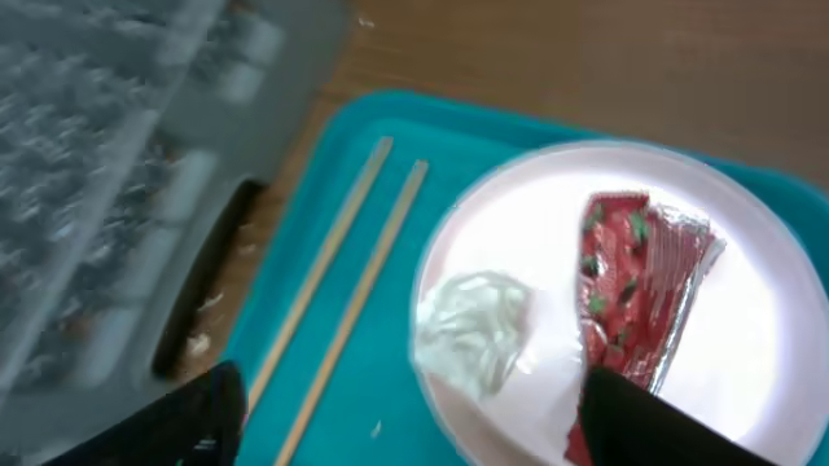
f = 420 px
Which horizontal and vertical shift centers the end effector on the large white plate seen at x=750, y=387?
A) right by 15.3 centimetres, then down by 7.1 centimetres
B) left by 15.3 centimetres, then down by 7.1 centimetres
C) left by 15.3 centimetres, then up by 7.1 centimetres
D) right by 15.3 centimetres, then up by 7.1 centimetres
A
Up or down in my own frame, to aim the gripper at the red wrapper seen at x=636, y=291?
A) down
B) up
A
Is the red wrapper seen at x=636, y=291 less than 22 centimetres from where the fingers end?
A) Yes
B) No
A
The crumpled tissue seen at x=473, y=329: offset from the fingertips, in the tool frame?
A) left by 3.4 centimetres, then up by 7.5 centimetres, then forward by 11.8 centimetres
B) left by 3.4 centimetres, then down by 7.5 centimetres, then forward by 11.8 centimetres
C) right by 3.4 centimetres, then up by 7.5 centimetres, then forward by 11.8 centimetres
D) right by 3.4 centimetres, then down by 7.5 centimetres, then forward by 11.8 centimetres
D
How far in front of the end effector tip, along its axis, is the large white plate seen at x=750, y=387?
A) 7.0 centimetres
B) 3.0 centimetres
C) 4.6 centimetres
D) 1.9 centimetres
A
